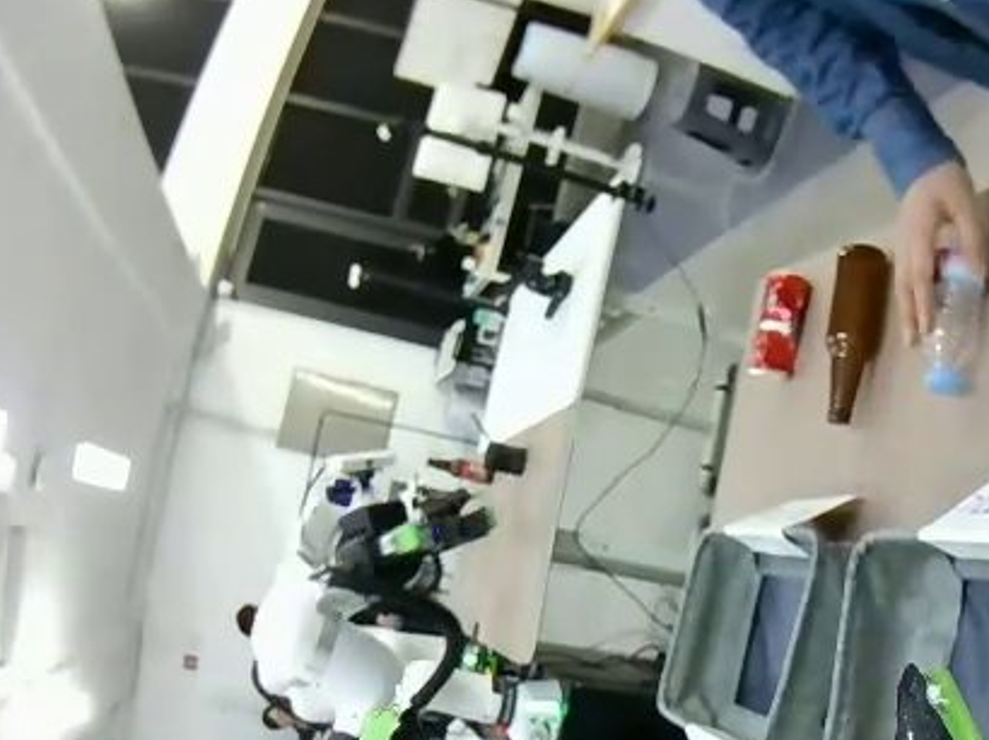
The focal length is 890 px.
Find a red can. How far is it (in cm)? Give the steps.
Location: (780, 321)
Edges: (770, 371), (790, 274)
Size in the image = √((790 − 770)² + (371 − 274)²) = 99 px
Real size ≈ 12.4 cm
Depth = focal length × real size ÷ size in the image = 890 × 12.4 ÷ 99 = 111.5 cm
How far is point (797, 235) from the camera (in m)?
3.088
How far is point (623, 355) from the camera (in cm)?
258.5
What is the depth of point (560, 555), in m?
2.319
